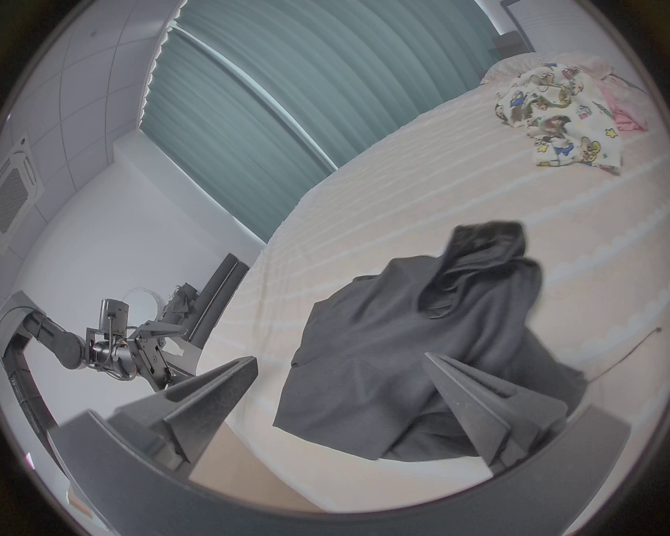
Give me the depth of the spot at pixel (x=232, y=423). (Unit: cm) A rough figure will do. Its depth is about 26 cm.
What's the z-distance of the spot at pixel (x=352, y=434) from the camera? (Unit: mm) About 125 mm from the camera.
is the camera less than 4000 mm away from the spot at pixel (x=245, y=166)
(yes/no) yes
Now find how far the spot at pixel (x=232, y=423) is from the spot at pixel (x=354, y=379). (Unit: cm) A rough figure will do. approx 32 cm
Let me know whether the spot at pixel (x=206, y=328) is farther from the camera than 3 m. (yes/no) no
